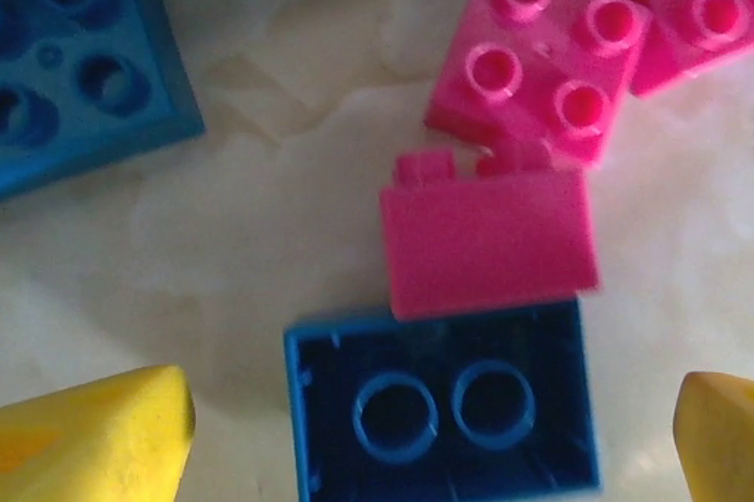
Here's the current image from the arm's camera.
Please state the horizontal and vertical adjustment that aligns the gripper's axis with the upside-down blue lego at (446, 420). Measure in cm.
Answer: right: 0.2 centimeters, down: 0.5 centimeters
Depth reading at the upside-down blue lego at (446, 420)?
a: 9.6 centimeters
b: 20.6 centimeters
Answer: a
